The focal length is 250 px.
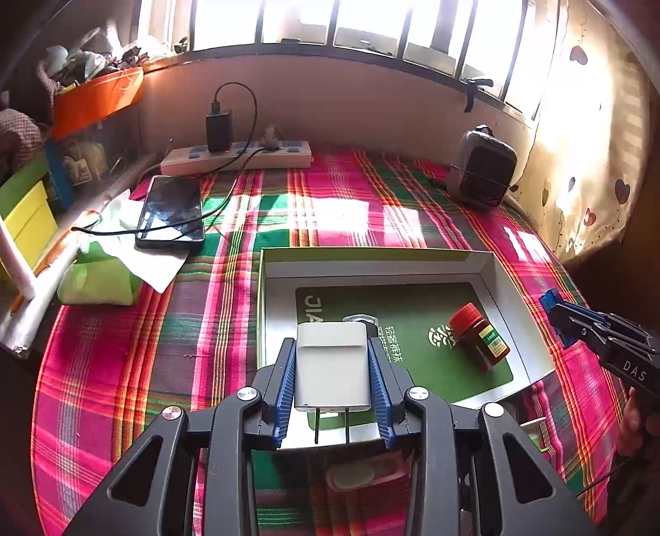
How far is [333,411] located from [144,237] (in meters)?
0.222

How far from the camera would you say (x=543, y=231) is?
46.9 cm

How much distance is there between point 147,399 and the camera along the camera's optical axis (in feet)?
0.436

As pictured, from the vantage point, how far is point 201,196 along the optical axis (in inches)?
11.87

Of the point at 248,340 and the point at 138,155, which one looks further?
the point at 138,155

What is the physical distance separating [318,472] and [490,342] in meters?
0.157

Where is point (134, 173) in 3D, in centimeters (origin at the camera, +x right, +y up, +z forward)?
(-37.7, 20.6, 35.1)

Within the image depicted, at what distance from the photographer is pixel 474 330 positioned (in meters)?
0.179

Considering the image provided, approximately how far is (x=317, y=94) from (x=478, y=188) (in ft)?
1.134

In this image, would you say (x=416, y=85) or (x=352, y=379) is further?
(x=416, y=85)

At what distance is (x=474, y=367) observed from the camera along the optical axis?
0.184 metres

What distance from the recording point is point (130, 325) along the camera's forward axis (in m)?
0.167

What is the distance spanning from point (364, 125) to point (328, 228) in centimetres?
32.2

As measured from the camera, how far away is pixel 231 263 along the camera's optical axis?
0.743 ft

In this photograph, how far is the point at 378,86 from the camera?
1.280ft

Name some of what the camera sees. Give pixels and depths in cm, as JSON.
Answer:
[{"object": "brown bottle", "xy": [478, 335], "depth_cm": 17.4}, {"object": "shallow cardboard box", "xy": [500, 284], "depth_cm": 22.9}]

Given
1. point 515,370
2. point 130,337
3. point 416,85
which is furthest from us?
point 416,85

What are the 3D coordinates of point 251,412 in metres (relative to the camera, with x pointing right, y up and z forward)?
(-0.025, -0.043, 0.072)
